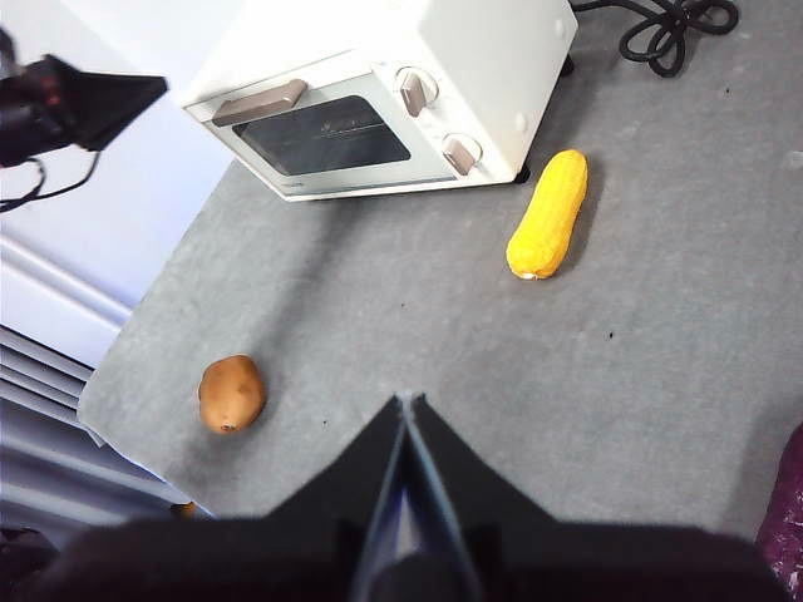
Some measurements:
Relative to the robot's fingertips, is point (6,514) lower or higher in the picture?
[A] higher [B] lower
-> B
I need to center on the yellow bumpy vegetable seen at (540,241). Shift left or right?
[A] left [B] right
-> B
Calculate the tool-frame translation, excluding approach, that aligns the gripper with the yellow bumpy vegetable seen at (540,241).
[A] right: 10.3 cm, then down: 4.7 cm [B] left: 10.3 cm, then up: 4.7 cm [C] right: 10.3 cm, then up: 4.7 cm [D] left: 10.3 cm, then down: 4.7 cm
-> A
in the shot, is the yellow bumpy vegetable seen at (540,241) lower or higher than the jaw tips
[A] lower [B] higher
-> B
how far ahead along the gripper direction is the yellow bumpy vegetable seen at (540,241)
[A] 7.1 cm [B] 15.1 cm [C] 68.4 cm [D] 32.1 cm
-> D
